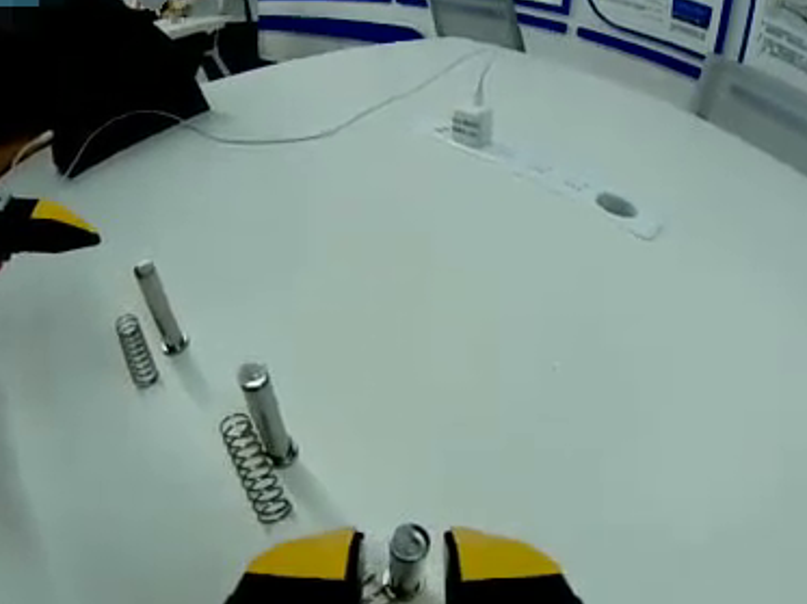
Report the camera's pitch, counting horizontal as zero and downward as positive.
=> ~42 degrees
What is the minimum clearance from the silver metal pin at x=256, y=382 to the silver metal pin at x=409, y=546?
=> ~0.068 m
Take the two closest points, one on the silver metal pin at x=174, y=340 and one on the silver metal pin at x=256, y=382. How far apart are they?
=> ~0.086 m
